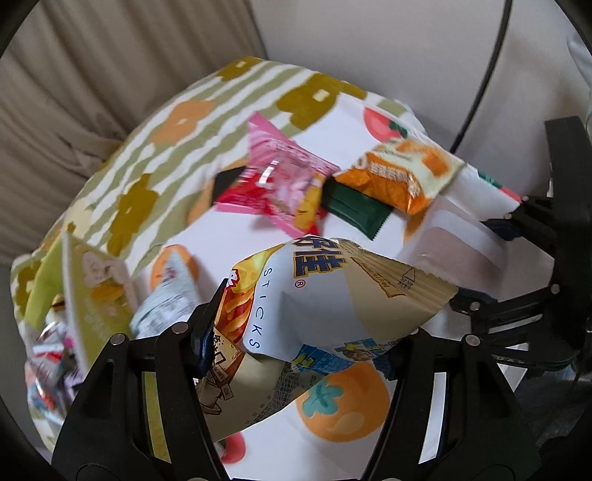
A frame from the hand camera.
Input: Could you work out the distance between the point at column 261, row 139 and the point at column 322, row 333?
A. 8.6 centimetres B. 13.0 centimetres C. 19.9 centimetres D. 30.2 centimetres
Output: C.
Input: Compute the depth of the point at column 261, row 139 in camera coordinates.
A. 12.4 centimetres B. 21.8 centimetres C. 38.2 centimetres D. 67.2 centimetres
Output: B.
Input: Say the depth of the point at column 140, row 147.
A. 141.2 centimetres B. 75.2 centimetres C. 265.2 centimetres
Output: B.
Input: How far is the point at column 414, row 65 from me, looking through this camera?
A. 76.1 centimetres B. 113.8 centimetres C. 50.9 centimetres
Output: C.
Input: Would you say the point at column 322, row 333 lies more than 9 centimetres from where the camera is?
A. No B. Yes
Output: A.
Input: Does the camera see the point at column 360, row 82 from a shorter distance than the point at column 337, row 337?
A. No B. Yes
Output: A.
